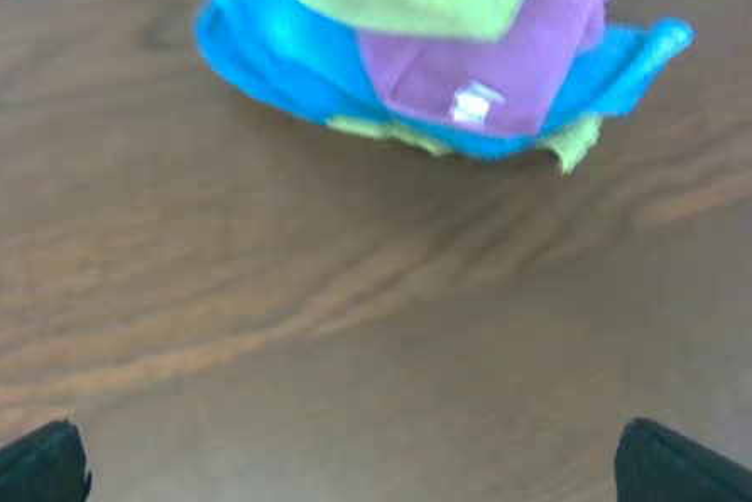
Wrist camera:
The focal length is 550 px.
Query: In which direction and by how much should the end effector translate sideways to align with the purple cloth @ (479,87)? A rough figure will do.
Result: 3 inches right
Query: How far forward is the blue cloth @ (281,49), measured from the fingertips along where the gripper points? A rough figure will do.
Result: 12 inches
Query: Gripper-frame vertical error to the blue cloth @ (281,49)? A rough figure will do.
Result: 2 inches up
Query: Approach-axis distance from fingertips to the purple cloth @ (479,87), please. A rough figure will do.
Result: 11 inches
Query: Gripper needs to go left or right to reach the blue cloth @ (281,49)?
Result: left
